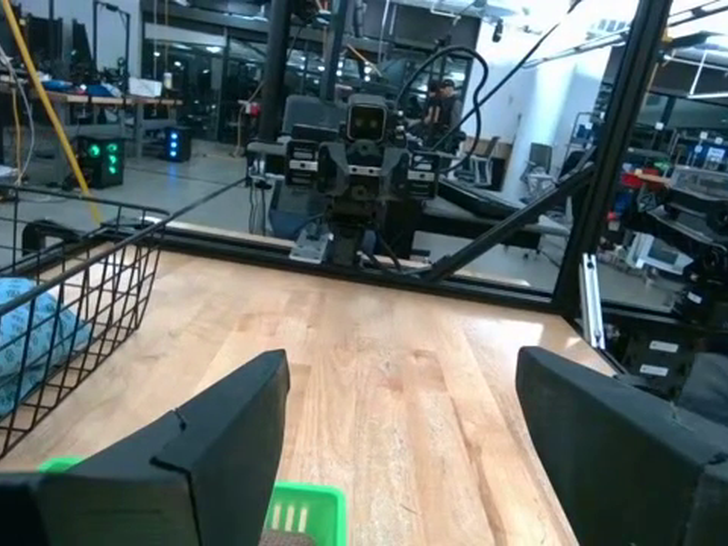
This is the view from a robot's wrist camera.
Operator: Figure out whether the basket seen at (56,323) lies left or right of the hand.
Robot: left
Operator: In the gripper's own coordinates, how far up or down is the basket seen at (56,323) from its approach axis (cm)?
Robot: 10 cm down
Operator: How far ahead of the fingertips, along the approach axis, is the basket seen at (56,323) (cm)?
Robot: approx. 24 cm
